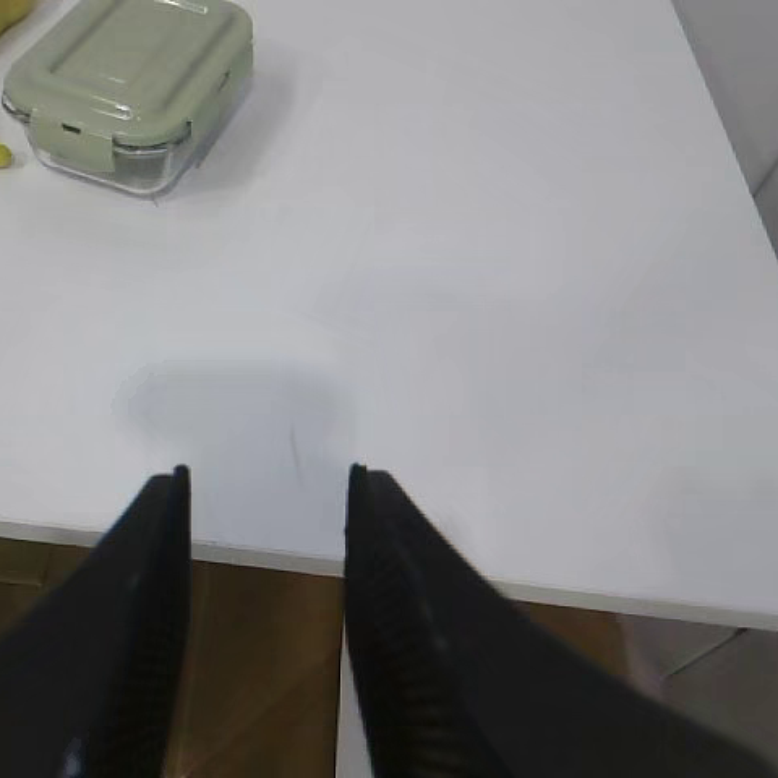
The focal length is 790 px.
Q: from the fingertips, is the pale green lunch box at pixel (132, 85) under 50 centimeters away
A: Yes
